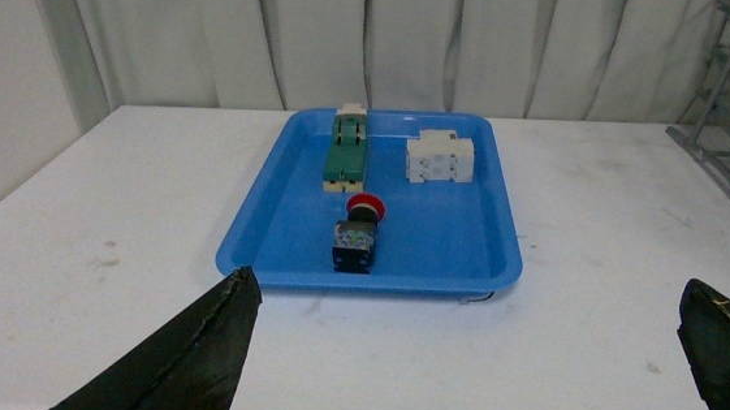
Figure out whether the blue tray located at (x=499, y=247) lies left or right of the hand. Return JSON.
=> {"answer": "right"}
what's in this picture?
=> A tray on a white table holds a green switch-like part, a white block-shaped electrical part and a red-topped push button, with two dark gripper fingers at the lower edges.
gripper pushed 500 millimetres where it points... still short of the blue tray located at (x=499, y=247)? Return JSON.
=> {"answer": false}
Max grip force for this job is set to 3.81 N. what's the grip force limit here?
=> 3.81 N
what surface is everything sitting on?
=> a white tabletop
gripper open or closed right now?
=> open
